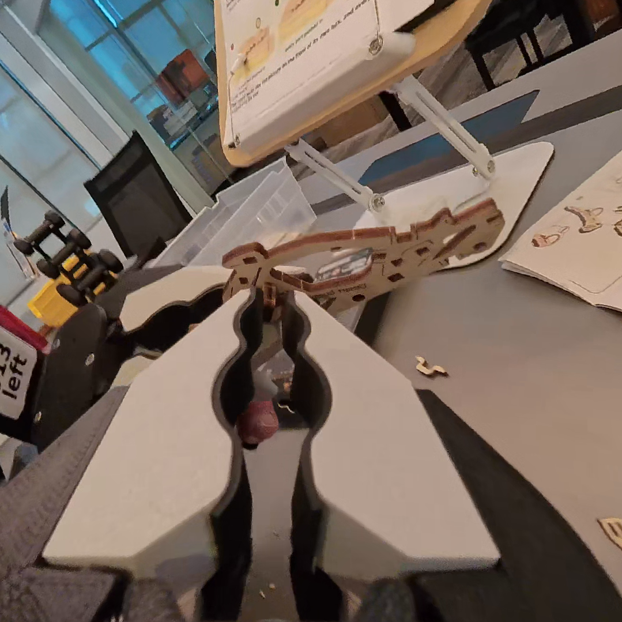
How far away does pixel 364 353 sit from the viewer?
0.106 meters

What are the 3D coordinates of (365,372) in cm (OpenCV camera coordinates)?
(1.1, 1.4, 9.9)

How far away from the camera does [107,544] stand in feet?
0.199

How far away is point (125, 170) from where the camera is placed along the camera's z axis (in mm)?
1798

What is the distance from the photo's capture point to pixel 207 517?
0.216ft

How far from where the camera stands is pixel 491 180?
470 millimetres

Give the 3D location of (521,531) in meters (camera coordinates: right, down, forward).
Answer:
(0.030, 0.032, 0.068)

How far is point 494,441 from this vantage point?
0.855ft

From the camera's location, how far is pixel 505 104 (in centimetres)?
60.1

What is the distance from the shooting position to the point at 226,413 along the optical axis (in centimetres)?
9.2

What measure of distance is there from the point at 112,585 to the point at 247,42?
53.7 cm

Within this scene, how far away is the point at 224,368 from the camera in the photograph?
3.83 inches

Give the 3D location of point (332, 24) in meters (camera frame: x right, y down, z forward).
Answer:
(0.014, -0.226, 0.389)
